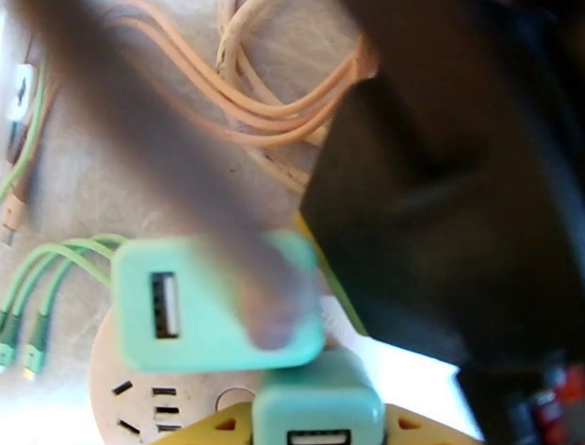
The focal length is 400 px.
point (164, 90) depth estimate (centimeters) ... 14.7
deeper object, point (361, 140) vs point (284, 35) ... point (284, 35)
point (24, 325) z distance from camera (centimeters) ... 15.4
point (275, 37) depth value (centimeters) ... 14.4
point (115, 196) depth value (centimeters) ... 15.0
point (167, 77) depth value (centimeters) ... 14.7
